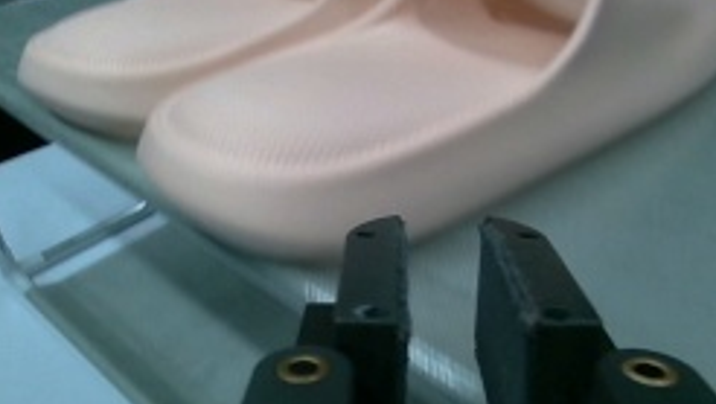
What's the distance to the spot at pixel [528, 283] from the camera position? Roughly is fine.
Roughly 80mm
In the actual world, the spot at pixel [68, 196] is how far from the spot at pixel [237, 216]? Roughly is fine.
Roughly 428mm
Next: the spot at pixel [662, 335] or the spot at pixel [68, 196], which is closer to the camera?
The spot at pixel [662, 335]
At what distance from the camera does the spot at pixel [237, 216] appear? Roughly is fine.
Roughly 163mm
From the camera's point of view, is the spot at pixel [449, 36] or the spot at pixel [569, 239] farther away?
The spot at pixel [449, 36]
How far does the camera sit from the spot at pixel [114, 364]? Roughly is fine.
Roughly 384mm
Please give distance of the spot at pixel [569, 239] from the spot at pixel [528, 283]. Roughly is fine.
Roughly 101mm
